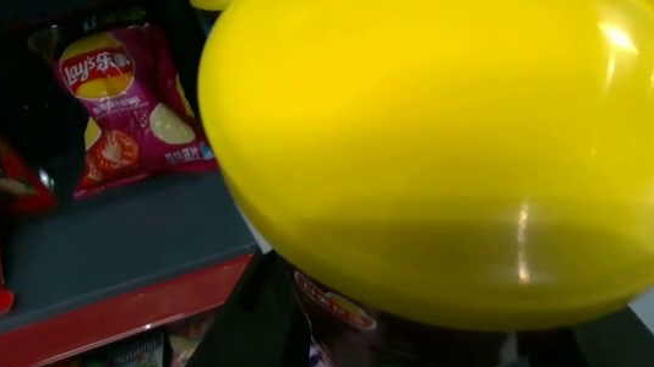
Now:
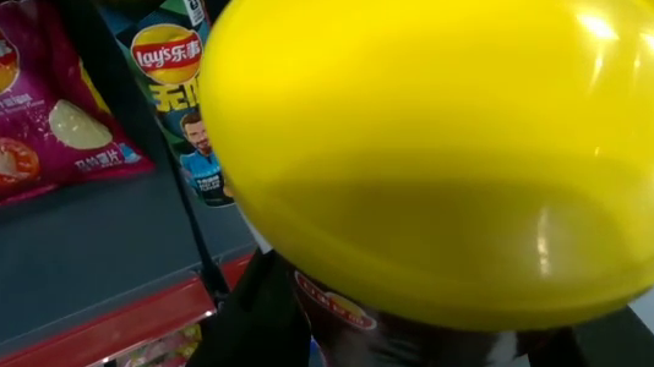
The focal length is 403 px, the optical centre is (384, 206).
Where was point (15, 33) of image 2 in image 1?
[133, 50]
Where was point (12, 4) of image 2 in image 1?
[135, 28]
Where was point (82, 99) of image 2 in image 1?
[175, 104]
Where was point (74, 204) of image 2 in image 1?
[159, 190]
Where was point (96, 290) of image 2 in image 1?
[171, 257]
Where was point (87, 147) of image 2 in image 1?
[175, 142]
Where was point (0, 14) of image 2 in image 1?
[125, 35]
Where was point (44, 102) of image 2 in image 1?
[148, 103]
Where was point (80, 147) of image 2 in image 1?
[170, 142]
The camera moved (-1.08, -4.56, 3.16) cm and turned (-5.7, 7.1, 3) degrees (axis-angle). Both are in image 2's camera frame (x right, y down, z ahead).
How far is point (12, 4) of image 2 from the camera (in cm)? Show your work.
Same point in image 1: (135, 28)
Lens distortion: small
Without the rotation = (135, 28) rotated by (5.7, -7.1, -3) degrees = (32, -26)
Shift in y = -26 − 4 = -30 px
Pixels from centre = -26 − 206 = -232 px
Depth = (focal length × move down − pixels from centre × move ahead) ÷ shift = (403 × (-4.56) − (-232) × 3.16) ÷ (-30) = (-1837.68 − (-733.12)) ÷ (-30) = -1104.56 ÷ (-30) = 36.8 cm
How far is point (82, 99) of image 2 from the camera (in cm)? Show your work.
Same point in image 1: (175, 104)
Lens distortion: small
Without the rotation = (175, 104) rotated by (5.7, -7.1, -3) degrees = (92, 64)
Shift in y = 64 − 99 = -35 px
Pixels from centre = 64 − 206 = -142 px
Depth = (focal length × move down − pixels from centre × move ahead) ÷ shift = (403 × (-4.56) − (-142) × 3.16) ÷ (-35) = (-1837.68 − (-448.72)) ÷ (-35) = -1388.96 ÷ (-35) = 39.7 cm
